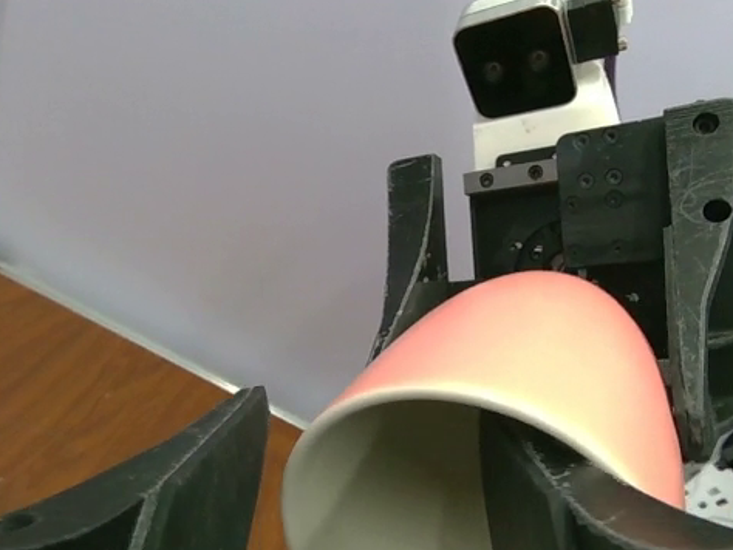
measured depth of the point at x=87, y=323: 774 mm
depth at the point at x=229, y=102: 712 mm
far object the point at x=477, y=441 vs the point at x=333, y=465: the point at x=477, y=441
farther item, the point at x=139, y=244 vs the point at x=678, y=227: the point at x=139, y=244
